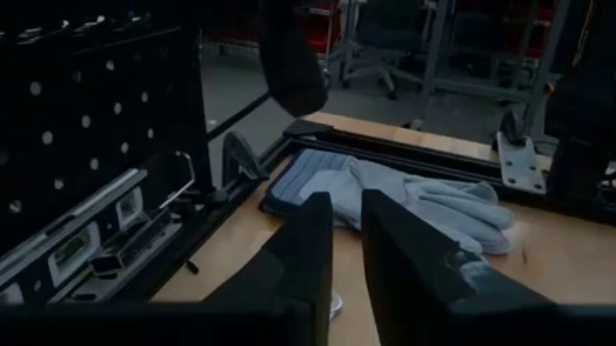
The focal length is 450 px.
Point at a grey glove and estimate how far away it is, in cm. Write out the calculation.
Position in the image: (456, 206)
Edge pixels: (305, 184), (512, 224)
Span in the image = √((512 - 305)² + (224 - 184)²) = 211 px
Real span ≈ 22.3 cm
Depth = focal length · real span / span in the image = 450 · 22.3 / 211 = 47.6 cm
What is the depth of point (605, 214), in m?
0.521
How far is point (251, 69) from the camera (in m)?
3.802
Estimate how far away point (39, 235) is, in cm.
26.9
